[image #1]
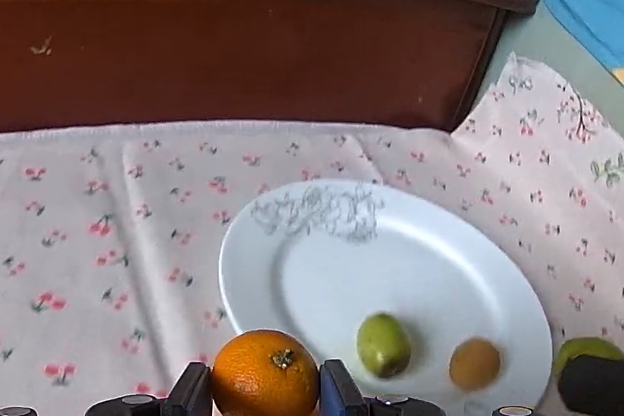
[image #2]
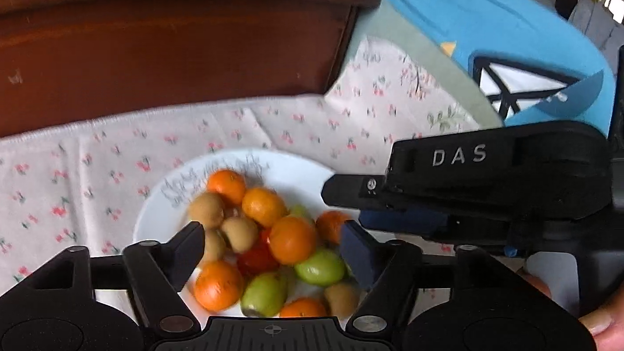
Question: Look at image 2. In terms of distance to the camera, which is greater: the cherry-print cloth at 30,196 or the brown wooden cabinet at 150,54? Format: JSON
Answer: {"estimate": "brown wooden cabinet"}

